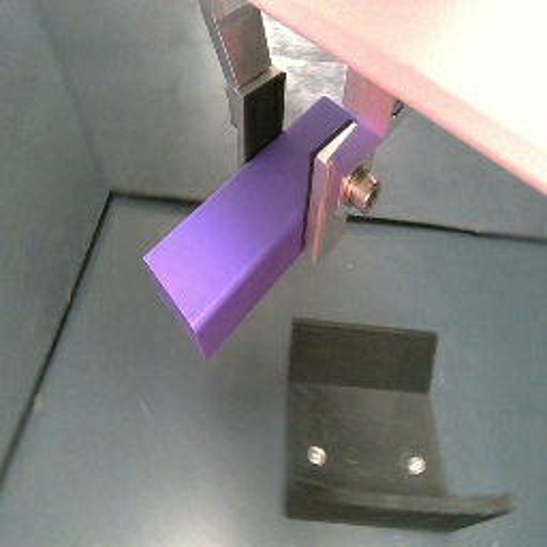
The dark fixture at (381, 422) lies at a distance from the surface at (135, 336) of about 21.8 centimetres.
The Euclidean distance from the surface at (45, 483) to the surface at (451, 479) measures 30.6 centimetres.
The image puts the dark fixture at (381, 422) at a depth of 26.8 centimetres.
Measured from the camera, the farther of the surface at (135, 336) and the surface at (321, 451) is the surface at (135, 336).
